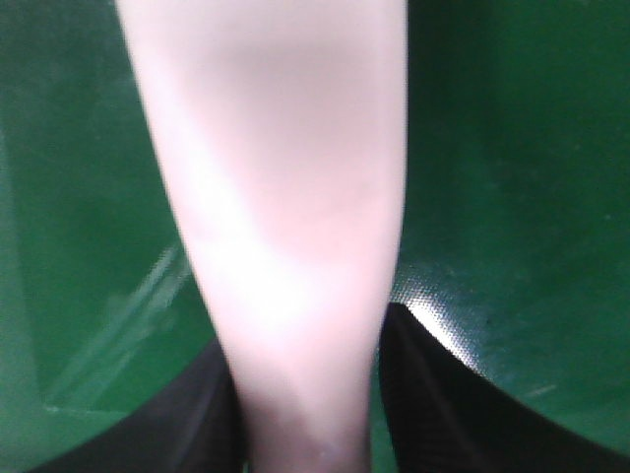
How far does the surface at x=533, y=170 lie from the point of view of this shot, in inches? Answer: About 5.2 inches from the camera.
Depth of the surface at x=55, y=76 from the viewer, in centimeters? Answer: It's about 13.2 centimeters away.
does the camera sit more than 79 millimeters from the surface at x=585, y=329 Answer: yes
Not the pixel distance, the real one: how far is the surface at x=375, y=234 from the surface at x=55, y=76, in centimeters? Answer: Estimated: 10.2 centimeters.
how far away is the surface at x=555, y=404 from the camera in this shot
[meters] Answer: It's about 0.169 meters away.
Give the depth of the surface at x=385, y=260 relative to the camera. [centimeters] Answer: Its depth is about 8.9 centimeters.
